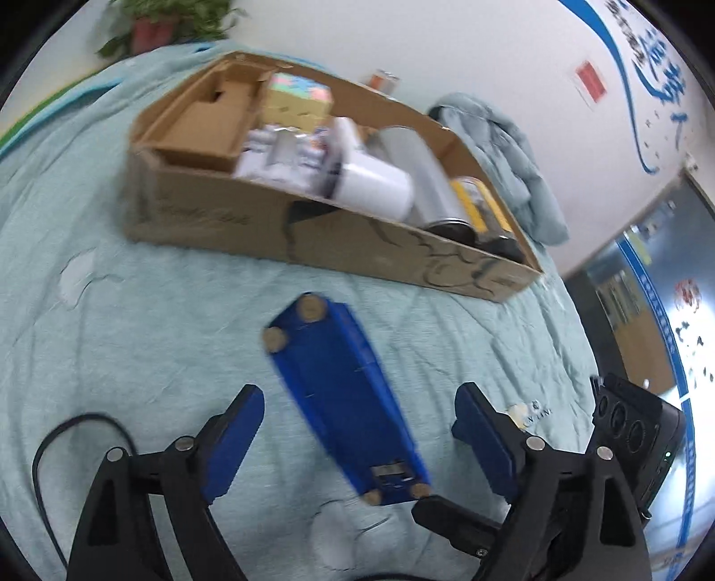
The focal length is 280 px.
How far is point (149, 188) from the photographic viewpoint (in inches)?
5.38

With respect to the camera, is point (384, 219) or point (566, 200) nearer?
point (384, 219)

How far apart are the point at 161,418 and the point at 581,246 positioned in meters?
2.748

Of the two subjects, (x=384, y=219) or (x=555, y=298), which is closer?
(x=384, y=219)

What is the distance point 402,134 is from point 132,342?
0.332 metres

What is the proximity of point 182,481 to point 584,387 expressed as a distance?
608 mm

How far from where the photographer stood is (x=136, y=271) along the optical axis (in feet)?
0.500

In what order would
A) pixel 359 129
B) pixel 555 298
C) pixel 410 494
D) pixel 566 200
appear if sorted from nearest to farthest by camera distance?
pixel 410 494
pixel 359 129
pixel 555 298
pixel 566 200

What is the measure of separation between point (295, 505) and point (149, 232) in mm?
218

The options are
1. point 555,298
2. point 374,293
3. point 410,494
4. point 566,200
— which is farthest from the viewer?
point 566,200

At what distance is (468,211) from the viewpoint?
27.2 centimetres

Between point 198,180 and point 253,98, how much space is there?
22.8 centimetres

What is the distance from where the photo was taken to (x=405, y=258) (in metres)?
0.241

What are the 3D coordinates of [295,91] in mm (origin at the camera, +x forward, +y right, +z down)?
(196, -59, -208)

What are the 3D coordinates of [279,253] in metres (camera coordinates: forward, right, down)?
(0.211, -0.062, -0.046)

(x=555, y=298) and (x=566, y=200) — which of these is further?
(x=566, y=200)

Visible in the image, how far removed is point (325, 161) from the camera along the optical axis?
227 millimetres

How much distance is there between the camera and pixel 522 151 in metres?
0.550

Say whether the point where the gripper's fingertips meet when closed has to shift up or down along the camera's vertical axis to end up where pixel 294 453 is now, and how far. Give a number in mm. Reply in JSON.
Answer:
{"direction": "down", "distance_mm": 54}

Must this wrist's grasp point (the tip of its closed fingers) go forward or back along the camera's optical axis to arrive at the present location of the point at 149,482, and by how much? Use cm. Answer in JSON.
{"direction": "back", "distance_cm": 7.7}

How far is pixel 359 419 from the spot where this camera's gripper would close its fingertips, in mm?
26

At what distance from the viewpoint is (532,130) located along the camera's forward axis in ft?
3.016

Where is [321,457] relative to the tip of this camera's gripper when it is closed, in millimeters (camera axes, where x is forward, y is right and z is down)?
(27, -23, 59)

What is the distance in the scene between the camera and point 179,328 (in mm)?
155

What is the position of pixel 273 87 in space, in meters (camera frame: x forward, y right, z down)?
(0.187, -0.079, -0.210)

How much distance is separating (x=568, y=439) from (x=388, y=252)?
0.378 meters

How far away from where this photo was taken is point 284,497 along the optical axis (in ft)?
0.436
